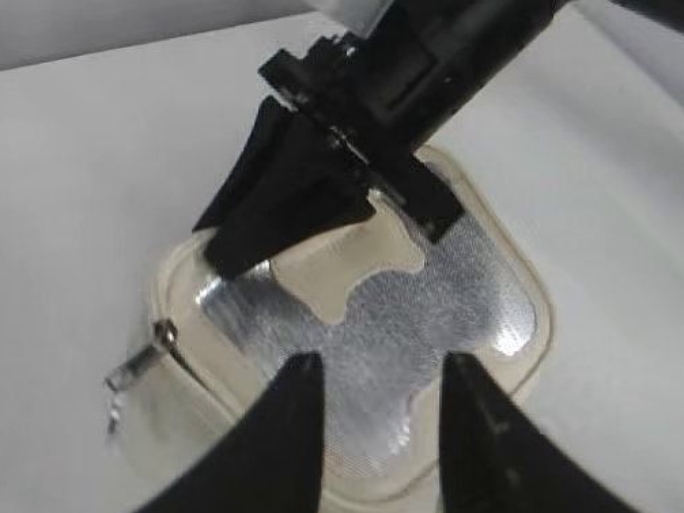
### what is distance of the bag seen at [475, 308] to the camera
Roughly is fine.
Approximately 0.33 m.

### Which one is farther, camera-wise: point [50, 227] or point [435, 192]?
Point [50, 227].

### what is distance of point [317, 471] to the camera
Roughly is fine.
Approximately 0.11 m.

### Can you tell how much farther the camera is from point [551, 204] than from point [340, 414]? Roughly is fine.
Approximately 0.34 m.

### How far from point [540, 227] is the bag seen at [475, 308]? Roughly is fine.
Approximately 0.29 m.

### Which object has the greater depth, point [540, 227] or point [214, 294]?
Point [540, 227].

